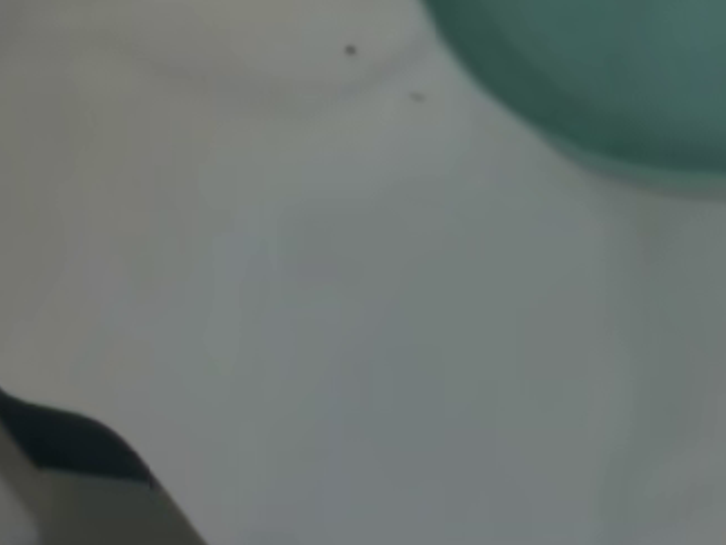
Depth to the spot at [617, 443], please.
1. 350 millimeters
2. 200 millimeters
1
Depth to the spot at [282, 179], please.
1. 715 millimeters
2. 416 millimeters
2
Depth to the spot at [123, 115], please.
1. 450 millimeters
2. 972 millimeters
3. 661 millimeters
1
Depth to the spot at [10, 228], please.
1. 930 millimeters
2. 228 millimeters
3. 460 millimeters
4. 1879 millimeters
3
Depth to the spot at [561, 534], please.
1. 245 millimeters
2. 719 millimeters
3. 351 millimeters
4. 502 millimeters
3
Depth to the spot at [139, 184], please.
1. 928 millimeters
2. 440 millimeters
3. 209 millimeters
2
